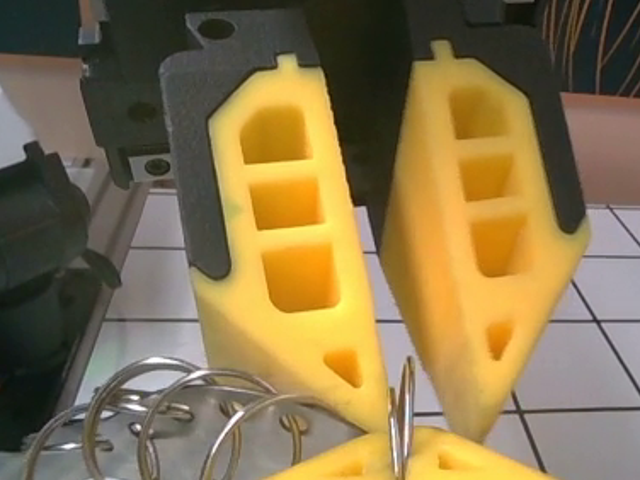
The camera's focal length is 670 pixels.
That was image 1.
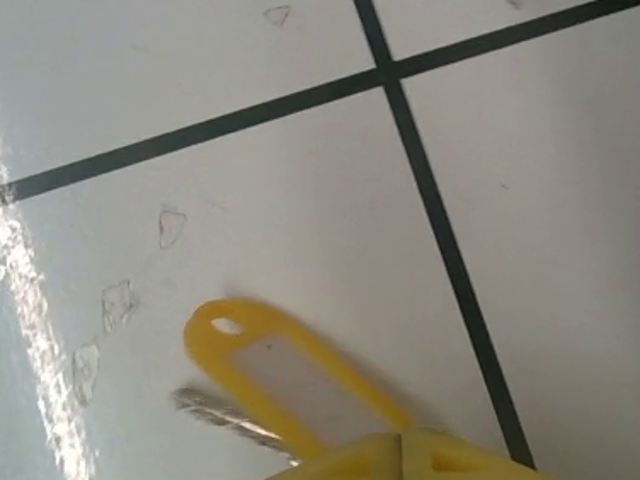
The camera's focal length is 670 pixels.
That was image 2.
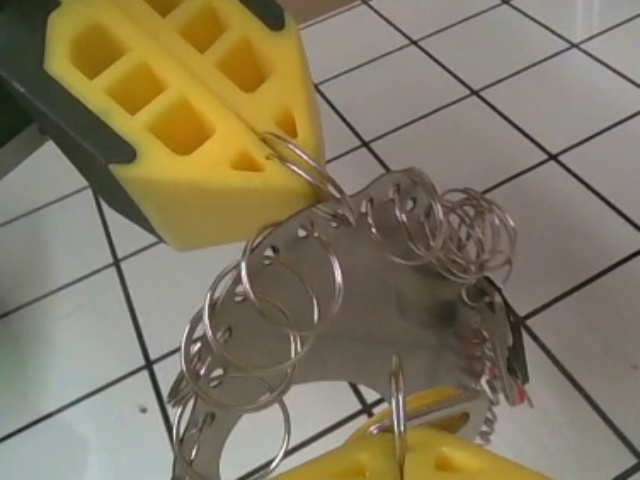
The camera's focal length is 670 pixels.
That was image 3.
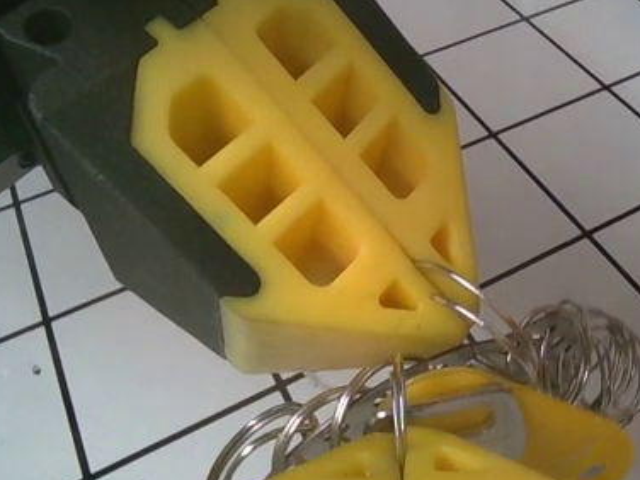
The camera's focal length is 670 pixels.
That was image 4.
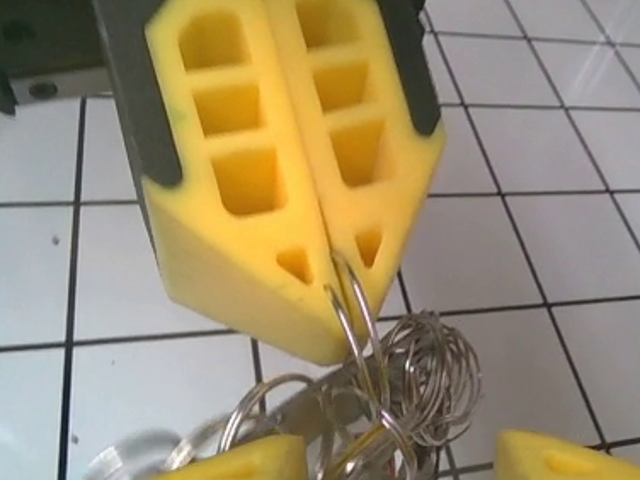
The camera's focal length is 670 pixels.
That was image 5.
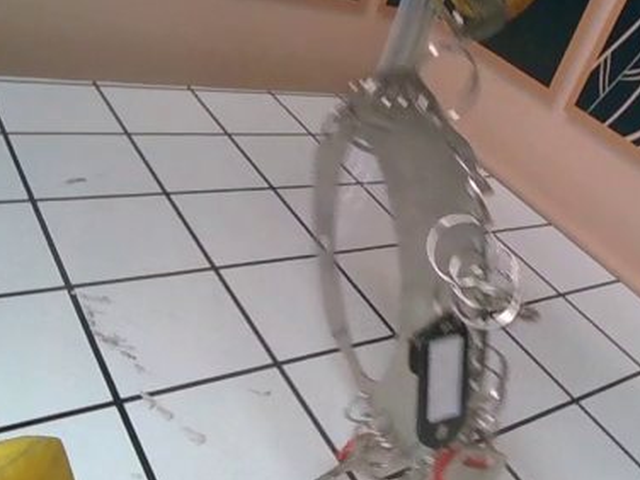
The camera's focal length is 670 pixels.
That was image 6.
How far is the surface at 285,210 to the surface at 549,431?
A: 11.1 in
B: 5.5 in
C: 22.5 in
A
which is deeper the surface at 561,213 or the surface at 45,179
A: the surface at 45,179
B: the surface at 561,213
B
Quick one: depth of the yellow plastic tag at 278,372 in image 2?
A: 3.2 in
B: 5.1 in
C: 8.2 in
B
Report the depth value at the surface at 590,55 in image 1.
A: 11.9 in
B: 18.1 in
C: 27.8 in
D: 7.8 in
C
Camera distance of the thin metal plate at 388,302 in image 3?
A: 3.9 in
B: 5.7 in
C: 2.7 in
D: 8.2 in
B
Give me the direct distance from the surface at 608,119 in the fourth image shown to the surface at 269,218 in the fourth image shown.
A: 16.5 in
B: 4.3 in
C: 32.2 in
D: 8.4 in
A
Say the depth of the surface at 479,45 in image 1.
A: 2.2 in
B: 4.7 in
B
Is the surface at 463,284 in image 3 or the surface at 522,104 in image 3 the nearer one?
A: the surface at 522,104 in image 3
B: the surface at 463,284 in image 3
B
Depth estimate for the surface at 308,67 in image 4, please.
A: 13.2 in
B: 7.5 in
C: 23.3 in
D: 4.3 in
D
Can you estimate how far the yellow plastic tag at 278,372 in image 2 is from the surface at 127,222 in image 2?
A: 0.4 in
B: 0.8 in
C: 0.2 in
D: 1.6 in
D
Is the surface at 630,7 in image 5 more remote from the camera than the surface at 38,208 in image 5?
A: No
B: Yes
B
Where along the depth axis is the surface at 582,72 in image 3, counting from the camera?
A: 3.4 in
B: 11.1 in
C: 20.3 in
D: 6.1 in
C
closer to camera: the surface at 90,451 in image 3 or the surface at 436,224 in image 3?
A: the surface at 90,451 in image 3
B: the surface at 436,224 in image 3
B
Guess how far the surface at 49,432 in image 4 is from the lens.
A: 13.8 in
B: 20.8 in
A
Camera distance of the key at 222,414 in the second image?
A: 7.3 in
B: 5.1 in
B
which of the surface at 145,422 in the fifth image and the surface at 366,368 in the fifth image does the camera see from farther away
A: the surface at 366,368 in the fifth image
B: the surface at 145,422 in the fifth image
B
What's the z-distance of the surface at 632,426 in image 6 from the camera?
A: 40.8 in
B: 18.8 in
B
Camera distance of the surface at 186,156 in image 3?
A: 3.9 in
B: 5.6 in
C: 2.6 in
B
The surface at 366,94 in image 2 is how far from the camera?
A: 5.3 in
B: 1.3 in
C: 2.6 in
A
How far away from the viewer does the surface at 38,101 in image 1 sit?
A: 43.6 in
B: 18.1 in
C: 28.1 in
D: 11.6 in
C
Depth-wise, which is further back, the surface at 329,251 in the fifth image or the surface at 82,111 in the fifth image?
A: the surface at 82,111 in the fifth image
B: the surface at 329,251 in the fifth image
A
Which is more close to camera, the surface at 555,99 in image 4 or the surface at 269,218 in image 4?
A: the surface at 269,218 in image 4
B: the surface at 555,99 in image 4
A
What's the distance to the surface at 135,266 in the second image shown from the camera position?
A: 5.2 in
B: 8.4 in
A
